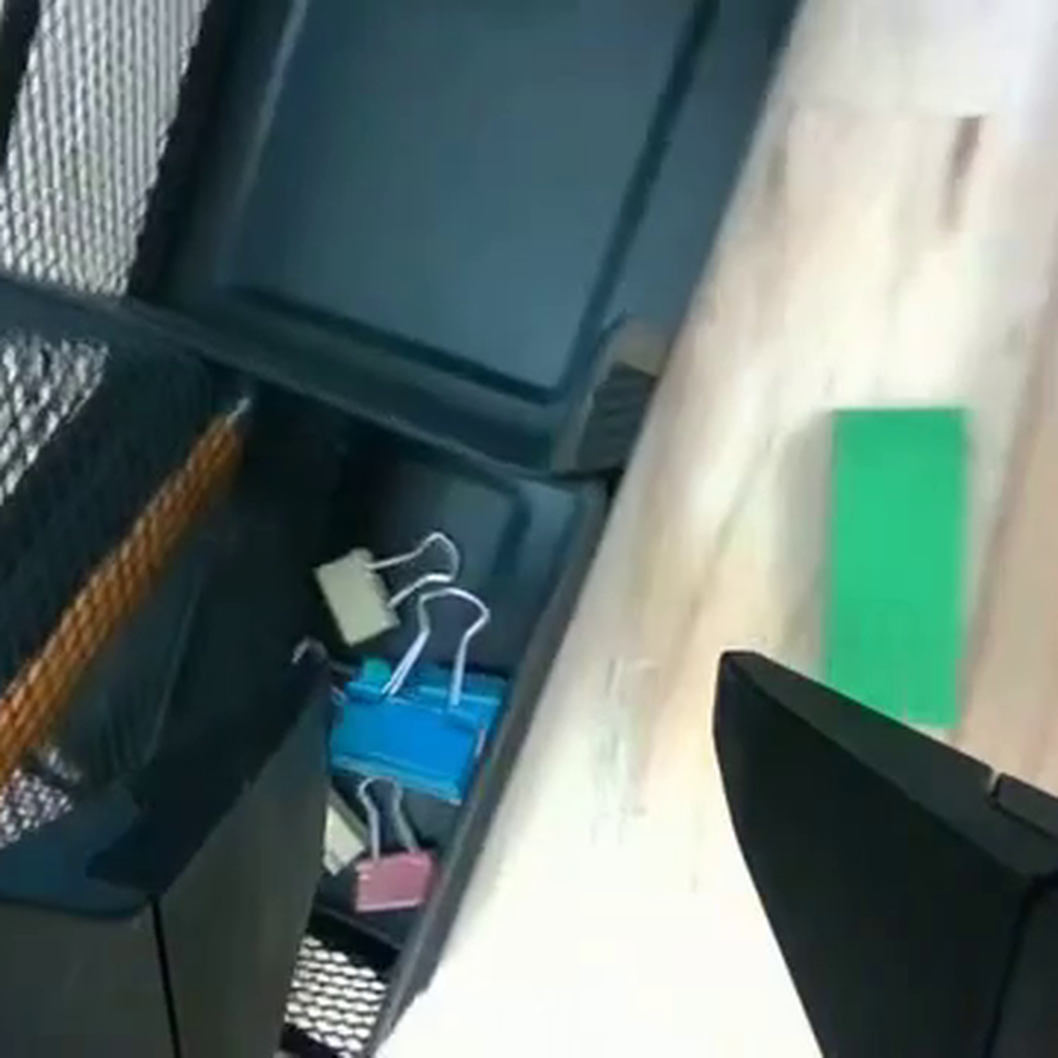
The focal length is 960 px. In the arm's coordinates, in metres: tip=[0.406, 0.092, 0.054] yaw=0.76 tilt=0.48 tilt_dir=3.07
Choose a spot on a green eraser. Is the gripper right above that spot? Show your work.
Green eraser: pixel (894, 559)
Spot straight below the gripper: (619, 646)
Offset right in the image ≈ 0.043 m
Offset up in the image ≈ 0.015 m
Image right, in the arm's axes = (cos(yaw), sin(yaw)) = (cos(0.76), sin(0.76)) = (0.725, 0.689)
Image up, in the arm's axes = (-sin(yaw), cos(yaw)) = (-0.689, 0.725)
Move = offset right × image right + offset up × image up = 0.043 × (0.725, 0.689) + 0.015 × (-0.689, 0.725) = (0.021, 0.041) m
Goal = tip + move = (0.406, 0.092) + (0.021, 0.041) = (0.427, 0.133) m
Distance to move = √(0.021² + 0.041²) = 0.046 m
Lined up (within 0.02 m)? 0.046 ≥ 0.02, so no
